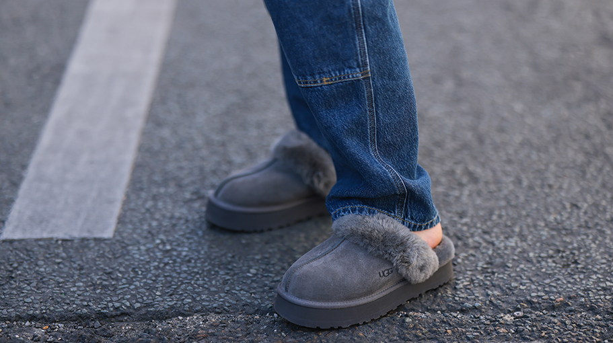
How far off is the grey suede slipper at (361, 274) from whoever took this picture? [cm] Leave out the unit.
93.5
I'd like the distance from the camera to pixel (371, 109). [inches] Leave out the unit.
35.6
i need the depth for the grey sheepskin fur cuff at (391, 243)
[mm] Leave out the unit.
943
